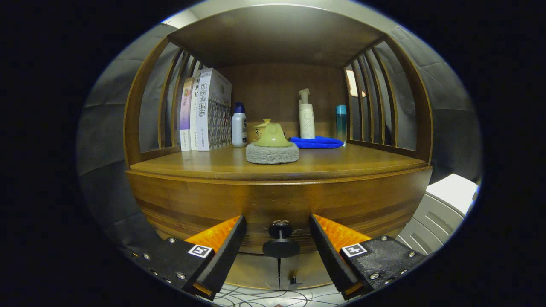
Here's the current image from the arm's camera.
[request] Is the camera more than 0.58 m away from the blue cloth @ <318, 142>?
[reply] no
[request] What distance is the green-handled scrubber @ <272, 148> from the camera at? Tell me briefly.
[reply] 0.183 m or so.
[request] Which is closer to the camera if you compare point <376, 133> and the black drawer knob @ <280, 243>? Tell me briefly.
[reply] Closer: the black drawer knob @ <280, 243>
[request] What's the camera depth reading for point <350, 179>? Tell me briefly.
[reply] Estimated at 0.137 m.
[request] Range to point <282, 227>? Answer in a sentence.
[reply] Its depth is about 0.139 m.
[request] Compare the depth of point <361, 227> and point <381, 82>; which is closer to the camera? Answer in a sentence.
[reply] Point <361, 227> is nearer the lens.
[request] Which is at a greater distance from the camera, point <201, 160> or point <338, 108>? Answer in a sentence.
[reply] That would be point <338, 108>.
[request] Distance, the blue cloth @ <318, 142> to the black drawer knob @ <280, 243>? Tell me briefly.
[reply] Somewhere around 0.270 m.
